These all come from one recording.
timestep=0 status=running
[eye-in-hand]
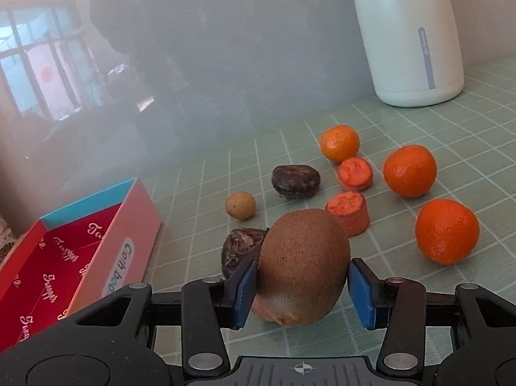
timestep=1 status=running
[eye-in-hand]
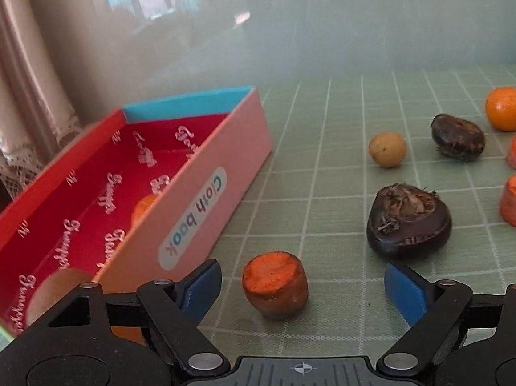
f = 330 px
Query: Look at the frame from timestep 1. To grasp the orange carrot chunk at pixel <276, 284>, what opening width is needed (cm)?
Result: A gripper closing on the orange carrot chunk at pixel <276, 284> needs an opening of about 3.0 cm.
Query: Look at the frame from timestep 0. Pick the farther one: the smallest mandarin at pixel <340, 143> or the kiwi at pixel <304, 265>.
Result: Between the smallest mandarin at pixel <340, 143> and the kiwi at pixel <304, 265>, the one lying at greater depth is the smallest mandarin.
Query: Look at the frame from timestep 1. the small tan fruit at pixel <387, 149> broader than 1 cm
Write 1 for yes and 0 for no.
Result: 1
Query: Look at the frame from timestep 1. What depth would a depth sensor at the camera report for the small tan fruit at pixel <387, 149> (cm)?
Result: The small tan fruit at pixel <387, 149> lies at roughly 22.8 cm from the camera.
